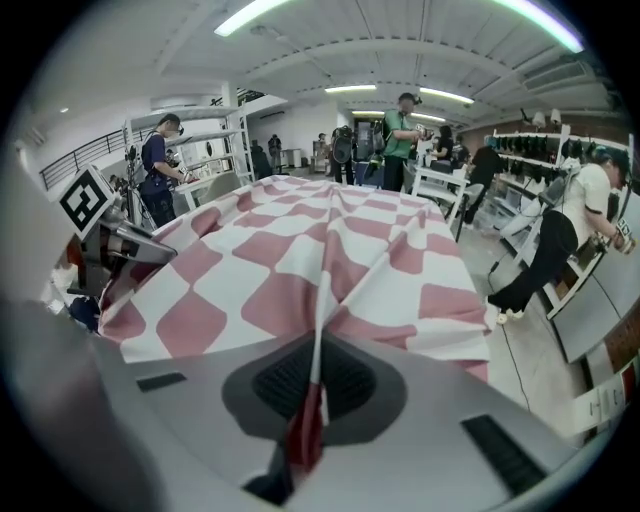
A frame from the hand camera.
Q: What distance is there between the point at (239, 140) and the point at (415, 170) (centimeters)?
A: It's about 336 cm.
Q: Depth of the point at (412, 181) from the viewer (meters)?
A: Its depth is about 1.42 m.
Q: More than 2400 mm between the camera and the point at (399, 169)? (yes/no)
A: no
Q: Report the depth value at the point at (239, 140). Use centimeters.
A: 246 cm.
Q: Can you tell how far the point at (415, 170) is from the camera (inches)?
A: 55 in or so.
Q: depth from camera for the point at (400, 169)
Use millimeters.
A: Maybe 1599 mm.
